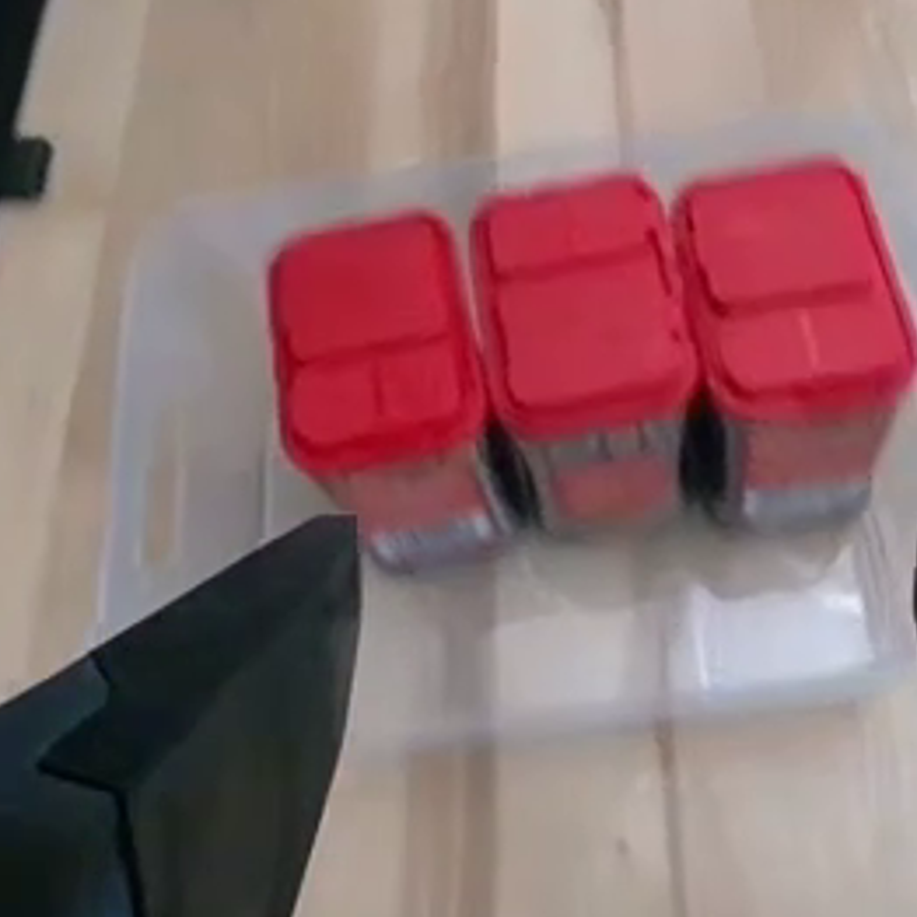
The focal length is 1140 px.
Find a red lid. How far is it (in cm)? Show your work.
Location: (379, 386)
Edges: (277, 363), (466, 325)
Apparent size = sqrt((466 - 277)**2 + (363 - 325)**2) = 193 px
Actual size ~ 4.5 cm
Depth = focal length * actual size / apparent size = 1140 * 4.5 / 193 = 26.6 cm
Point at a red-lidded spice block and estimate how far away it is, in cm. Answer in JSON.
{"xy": [810, 341], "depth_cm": 25.1}
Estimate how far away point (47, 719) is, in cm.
6.6
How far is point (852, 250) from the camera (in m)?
0.260
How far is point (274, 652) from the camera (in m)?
0.080
